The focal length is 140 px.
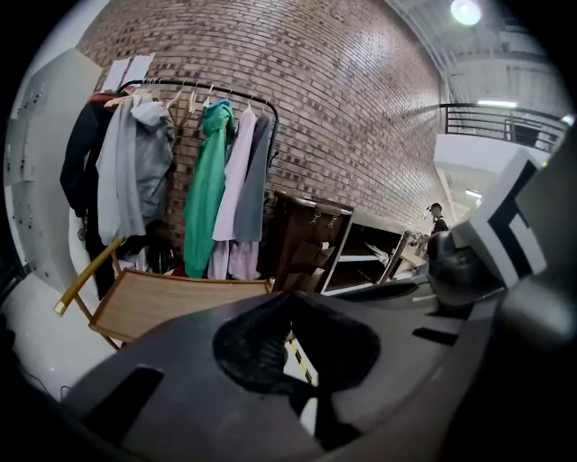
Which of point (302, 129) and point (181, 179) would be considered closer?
point (181, 179)

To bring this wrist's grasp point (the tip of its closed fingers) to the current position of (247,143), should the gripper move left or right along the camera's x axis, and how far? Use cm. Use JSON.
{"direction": "left", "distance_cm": 16.4}

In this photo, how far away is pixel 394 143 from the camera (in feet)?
4.07

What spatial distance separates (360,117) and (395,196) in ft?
3.76

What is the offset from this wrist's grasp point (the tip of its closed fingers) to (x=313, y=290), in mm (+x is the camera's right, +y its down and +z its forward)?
(133, 316, 653)

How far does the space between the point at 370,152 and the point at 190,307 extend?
5.740ft

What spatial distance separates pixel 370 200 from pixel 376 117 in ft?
2.98

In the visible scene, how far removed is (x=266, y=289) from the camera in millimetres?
559

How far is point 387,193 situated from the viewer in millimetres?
1470

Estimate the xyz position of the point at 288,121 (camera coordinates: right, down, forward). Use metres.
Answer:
(-0.011, -0.746, 0.809)

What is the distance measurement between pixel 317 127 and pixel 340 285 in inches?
48.85

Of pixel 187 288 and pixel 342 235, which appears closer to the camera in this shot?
pixel 187 288

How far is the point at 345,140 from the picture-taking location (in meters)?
1.02

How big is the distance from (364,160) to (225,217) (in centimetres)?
135.0

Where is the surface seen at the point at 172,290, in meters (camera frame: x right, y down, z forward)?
(-0.427, 0.227, 0.382)

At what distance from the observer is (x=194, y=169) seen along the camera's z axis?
725 mm

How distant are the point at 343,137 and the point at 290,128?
0.48 m

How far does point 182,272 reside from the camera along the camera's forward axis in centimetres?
72.2

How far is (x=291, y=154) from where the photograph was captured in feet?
3.00

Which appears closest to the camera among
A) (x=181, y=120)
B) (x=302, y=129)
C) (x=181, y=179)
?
(x=181, y=120)

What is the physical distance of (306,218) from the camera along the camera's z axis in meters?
0.60

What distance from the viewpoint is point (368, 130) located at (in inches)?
41.64

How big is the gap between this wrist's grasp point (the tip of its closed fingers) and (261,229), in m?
0.45

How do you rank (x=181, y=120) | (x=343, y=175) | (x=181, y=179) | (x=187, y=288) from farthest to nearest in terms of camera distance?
(x=343, y=175), (x=181, y=179), (x=181, y=120), (x=187, y=288)

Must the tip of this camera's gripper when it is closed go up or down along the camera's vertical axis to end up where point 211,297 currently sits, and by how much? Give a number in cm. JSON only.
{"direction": "down", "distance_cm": 20.2}

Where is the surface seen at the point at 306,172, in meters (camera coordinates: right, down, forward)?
(0.127, -0.427, 1.004)

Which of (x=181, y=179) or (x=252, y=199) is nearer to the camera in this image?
(x=252, y=199)
